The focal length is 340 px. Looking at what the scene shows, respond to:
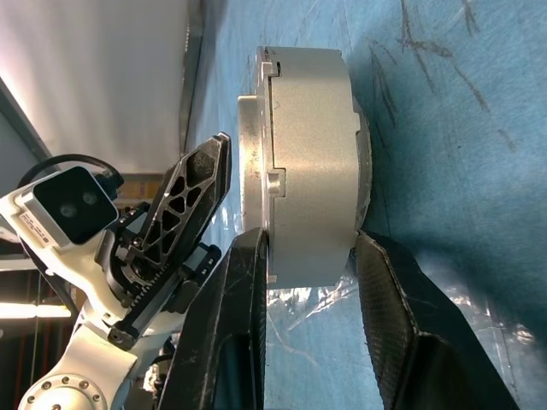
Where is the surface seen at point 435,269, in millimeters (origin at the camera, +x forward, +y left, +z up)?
(97, -48, -18)

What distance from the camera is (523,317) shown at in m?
0.074

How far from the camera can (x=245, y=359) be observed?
6.1cm

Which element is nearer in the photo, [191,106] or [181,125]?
[191,106]

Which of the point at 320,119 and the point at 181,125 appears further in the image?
the point at 181,125

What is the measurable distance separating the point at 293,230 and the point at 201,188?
0.068 metres

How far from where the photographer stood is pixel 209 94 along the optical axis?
581mm

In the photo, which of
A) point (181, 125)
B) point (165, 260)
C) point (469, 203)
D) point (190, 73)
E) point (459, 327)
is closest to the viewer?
point (459, 327)

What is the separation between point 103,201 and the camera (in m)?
0.192

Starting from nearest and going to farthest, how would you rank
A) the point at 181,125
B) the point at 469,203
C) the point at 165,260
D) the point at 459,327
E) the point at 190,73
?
the point at 459,327
the point at 469,203
the point at 165,260
the point at 190,73
the point at 181,125

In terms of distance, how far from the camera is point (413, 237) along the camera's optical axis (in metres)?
0.106

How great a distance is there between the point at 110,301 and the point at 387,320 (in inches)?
6.37

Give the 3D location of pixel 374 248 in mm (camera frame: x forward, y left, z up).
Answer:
(83, -26, -10)

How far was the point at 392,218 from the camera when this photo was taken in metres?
0.115

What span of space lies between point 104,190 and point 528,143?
201mm

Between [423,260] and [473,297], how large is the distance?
0.72 inches

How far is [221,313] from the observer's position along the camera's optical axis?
6.4cm

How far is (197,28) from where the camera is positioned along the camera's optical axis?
0.699m

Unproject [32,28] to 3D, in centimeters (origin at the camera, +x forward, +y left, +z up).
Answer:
(69.6, 49.3, 37.4)

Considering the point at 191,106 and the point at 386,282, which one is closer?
the point at 386,282

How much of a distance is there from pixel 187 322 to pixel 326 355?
0.370ft

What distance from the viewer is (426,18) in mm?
102

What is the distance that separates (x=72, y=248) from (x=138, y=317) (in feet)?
0.189
